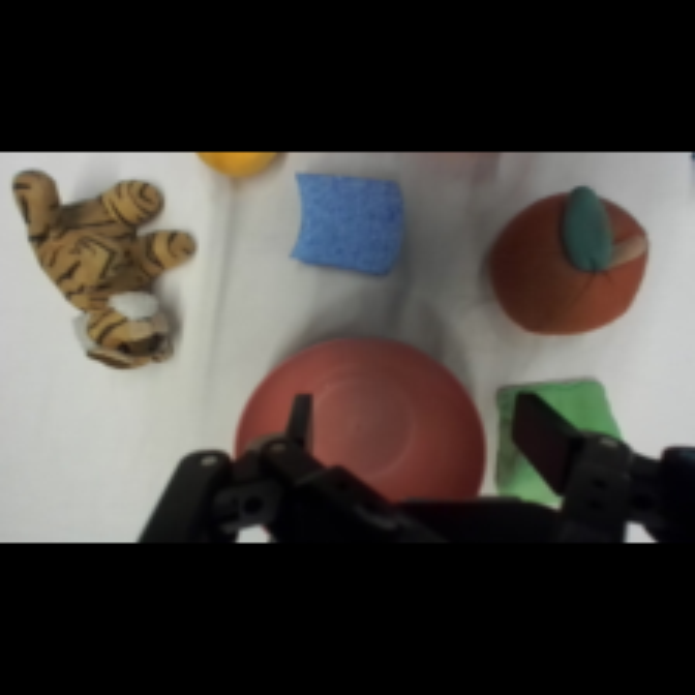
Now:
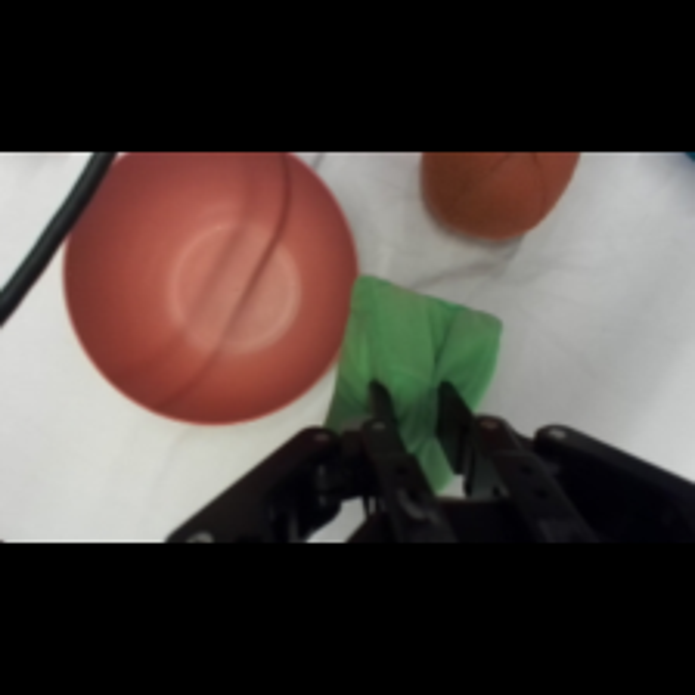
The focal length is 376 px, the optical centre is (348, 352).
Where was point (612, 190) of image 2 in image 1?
[668, 232]
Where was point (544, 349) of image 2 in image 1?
[638, 389]
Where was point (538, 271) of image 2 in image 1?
[615, 326]
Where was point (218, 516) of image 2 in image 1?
on the gripper
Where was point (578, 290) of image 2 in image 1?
[657, 330]
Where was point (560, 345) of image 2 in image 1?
[652, 382]
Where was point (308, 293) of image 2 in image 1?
[419, 411]
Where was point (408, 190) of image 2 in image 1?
[478, 297]
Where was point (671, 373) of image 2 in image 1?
out of view
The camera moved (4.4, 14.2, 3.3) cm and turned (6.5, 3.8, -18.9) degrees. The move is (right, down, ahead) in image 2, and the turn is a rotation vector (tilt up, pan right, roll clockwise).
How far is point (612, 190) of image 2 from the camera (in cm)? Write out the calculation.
In image 1: (668, 232)
Lens distortion: small
Without the rotation = (668, 232) rotated by (-6.5, -3.8, 18.9) degrees = (637, 380)
Disparity in y = 380 - 190 = 190 px
Pixels from centre = 380 - 352 = 28 px
Depth = (focal length * move down - pixels from centre * move ahead) / disparity = (376 * 14.2 - 28 * 3.3) / 190 = (5339.2 - 92.4) / 190 = 5246.8 / 190 = 27.6 cm
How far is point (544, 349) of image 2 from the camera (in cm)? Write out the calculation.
In image 1: (638, 389)
Lens distortion: small
Without the rotation = (638, 389) rotated by (-6.5, -3.8, 18.9) degrees = (575, 517)
Disparity in y = 517 - 349 = 168 px
Pixels from centre = 517 - 352 = 165 px
Depth = (focal length * move down - pixels from centre * move ahead) / disparity = (376 * 14.2 - 165 * 3.3) / 168 = (5339.2 - 544.5) / 168 = 4794.7 / 168 = 28.5 cm
